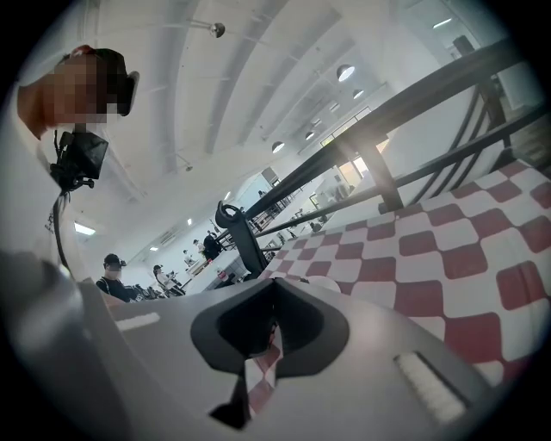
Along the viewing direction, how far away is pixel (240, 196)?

5.91 metres.

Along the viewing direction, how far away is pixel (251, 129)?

4.47 metres.

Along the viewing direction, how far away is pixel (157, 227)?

3.35 metres.

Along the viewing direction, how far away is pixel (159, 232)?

3.37 metres.

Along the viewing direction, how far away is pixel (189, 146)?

3.42 metres.

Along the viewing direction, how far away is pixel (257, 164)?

5.35 metres.

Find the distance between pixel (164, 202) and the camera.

3.51 metres.

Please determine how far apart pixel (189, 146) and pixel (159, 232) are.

2.95 metres.

